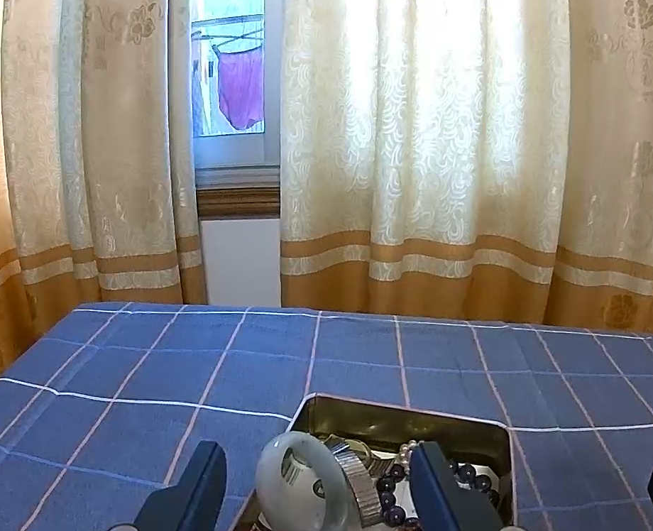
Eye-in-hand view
From the viewpoint of this photo, the spot at column 413, row 364 is 42.4 cm away.
From the viewpoint of this photo, the spot at column 490, row 72 is 72.9 cm away.
From the viewpoint of this photo, the spot at column 161, row 223 is 75.9 cm away.
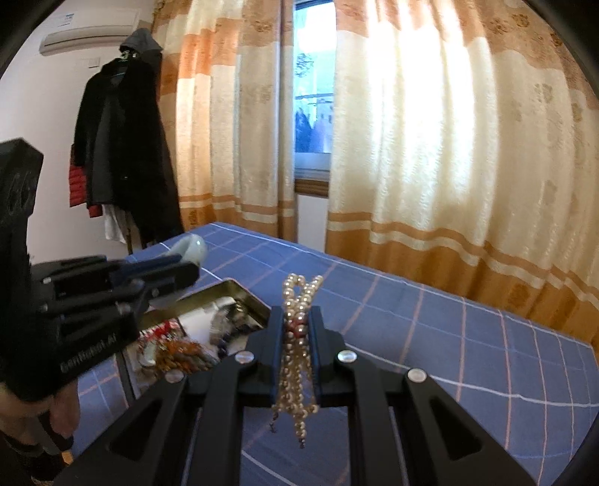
From the viewpoint of this photo, the spot at column 118, row 338 is 7.6 cm away.
From the viewpoint of this photo, the spot at column 325, row 171 is 90.5 cm away.
From the viewpoint of this photo, the spot at column 384, row 94 is 50.9 cm away.
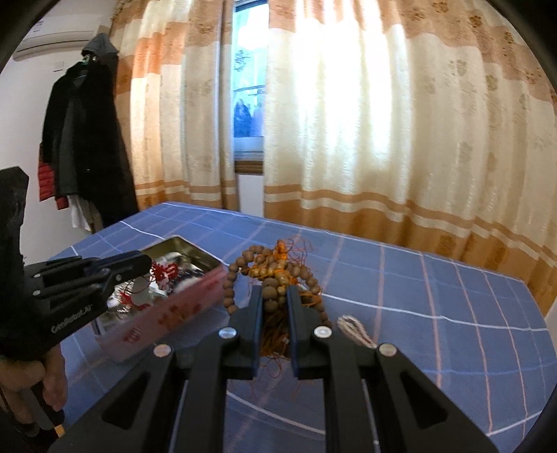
From the viewpoint of this photo, the spot at column 239, row 196 is 102.3 cm away.
From the viewpoint of this photo, the spot at column 432, row 301 is 25.2 cm away.
From the viewpoint of this photo, the spot at column 342, row 109 is 59.0 cm away.
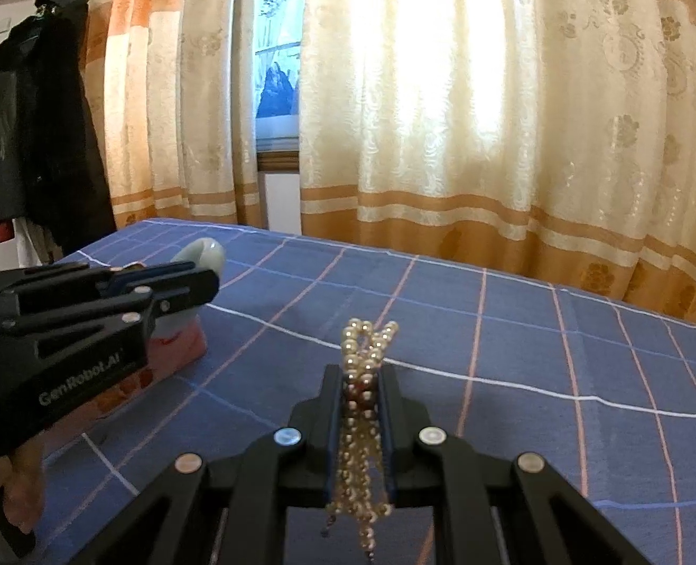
From the viewpoint of this photo, the spot at column 348, row 519 is 13.4 cm away.
From the viewpoint of this photo, the spot at column 314, row 137 is 71.4 cm away.
From the viewpoint of this photo, the spot at column 470, row 453 is 6.5 cm away.
